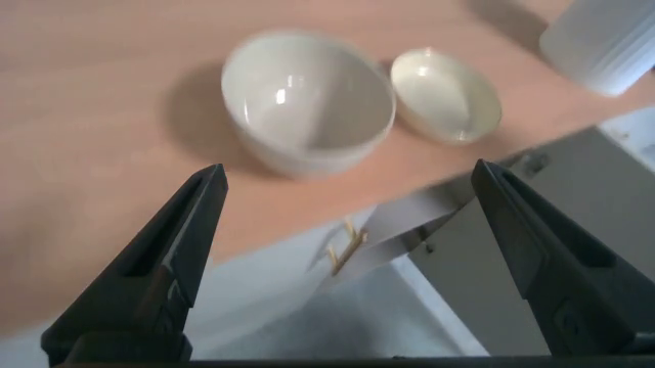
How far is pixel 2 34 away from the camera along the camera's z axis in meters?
0.32

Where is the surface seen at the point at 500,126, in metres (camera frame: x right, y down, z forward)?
(0.230, -0.082, 0.439)

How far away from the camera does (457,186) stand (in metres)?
0.82

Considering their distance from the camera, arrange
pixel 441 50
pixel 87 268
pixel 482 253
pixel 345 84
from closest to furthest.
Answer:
pixel 87 268
pixel 345 84
pixel 441 50
pixel 482 253

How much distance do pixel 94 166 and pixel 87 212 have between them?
43mm

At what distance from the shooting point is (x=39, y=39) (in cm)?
32.7

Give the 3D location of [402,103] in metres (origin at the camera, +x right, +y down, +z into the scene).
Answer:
(0.083, -0.093, 0.367)

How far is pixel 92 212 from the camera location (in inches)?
10.28

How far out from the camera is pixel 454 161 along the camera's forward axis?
386 millimetres

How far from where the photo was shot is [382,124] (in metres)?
0.30

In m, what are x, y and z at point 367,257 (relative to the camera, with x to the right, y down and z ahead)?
(0.125, 0.212, 1.021)

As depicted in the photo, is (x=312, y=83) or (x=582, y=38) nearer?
(x=312, y=83)

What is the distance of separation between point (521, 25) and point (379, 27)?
12.93 inches

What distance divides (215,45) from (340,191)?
8.91 inches

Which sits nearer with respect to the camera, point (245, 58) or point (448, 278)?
point (245, 58)

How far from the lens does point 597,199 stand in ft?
1.92

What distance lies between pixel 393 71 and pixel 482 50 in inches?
8.83

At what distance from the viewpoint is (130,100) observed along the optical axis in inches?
12.51

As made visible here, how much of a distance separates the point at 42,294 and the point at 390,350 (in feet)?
3.09

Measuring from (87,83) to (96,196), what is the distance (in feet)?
0.41

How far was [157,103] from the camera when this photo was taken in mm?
324

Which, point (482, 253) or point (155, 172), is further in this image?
point (482, 253)

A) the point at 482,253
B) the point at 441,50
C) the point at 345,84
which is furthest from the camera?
the point at 482,253
